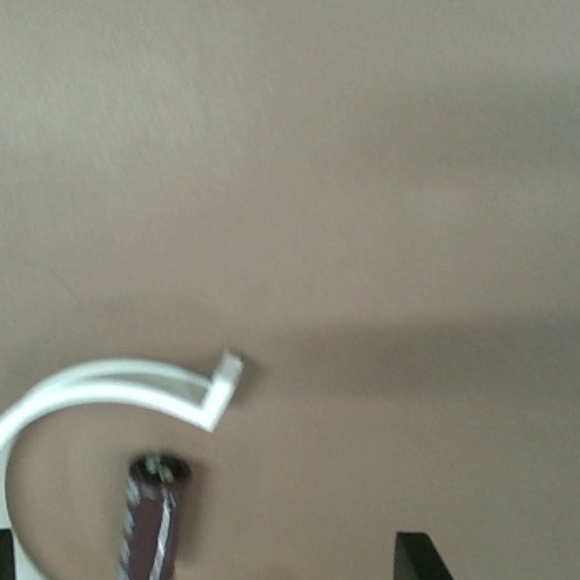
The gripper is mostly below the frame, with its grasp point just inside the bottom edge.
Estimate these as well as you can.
Q1. Which side of the fingers is the white curved clip on, and how far over? A rough figure will do.
A1. left by 0.11 m

Q2. quick check: the dark cylinder left or right of the tool tip
A2. left

Q3. how far forward must the claw go to be level with the dark cylinder
A rough figure will do.
A3. approx. 0.12 m

Q4. 0.38 m forward along the gripper axis — would that still leave it short of the white curved clip? Yes or no?
A4. no

